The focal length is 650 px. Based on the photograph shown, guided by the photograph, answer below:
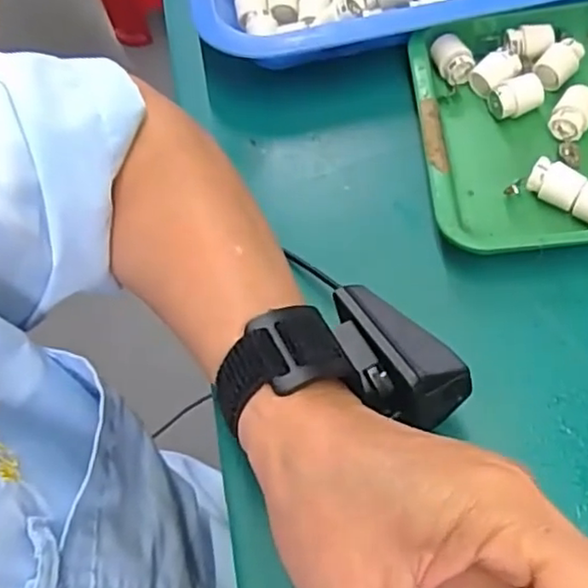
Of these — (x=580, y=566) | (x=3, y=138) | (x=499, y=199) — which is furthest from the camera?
(x=499, y=199)

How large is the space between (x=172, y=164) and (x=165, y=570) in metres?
0.186

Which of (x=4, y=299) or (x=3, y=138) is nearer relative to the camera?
(x=3, y=138)

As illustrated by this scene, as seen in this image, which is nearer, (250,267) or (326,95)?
(250,267)

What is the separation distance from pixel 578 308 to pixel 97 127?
0.772ft

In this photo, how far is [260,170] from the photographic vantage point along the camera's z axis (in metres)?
0.385

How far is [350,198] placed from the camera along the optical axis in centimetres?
36.4

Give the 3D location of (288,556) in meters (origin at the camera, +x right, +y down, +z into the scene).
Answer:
(0.000, 0.077, 0.197)

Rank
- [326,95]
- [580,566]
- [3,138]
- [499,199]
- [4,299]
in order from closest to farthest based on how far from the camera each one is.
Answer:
[580,566] < [3,138] < [4,299] < [499,199] < [326,95]

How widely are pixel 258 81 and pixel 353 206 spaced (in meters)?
0.116

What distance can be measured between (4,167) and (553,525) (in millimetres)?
227

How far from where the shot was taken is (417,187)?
352mm

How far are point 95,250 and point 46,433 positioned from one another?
3.17 inches

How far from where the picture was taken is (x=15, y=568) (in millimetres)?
234

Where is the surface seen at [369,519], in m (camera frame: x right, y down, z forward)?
(0.022, 0.062, 0.183)

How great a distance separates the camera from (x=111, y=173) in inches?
11.39

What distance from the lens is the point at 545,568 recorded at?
0.551ft

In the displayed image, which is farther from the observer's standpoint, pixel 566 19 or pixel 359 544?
pixel 566 19

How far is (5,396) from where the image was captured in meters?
0.272

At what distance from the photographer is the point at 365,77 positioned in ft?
1.323

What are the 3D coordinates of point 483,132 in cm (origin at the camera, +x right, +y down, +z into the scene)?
(11.2, -9.5, 36.7)

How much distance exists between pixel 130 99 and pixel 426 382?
0.582 ft

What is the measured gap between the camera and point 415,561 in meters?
0.186
